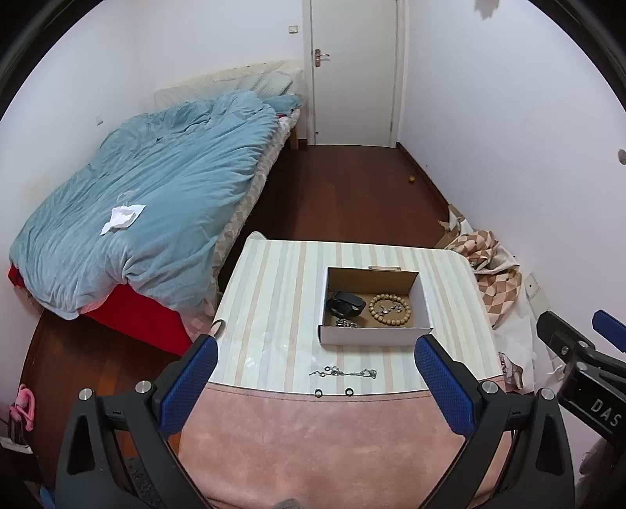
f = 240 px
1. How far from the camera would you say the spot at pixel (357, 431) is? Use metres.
roughly 0.295 m
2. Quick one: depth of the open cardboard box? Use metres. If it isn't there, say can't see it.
roughly 0.369 m
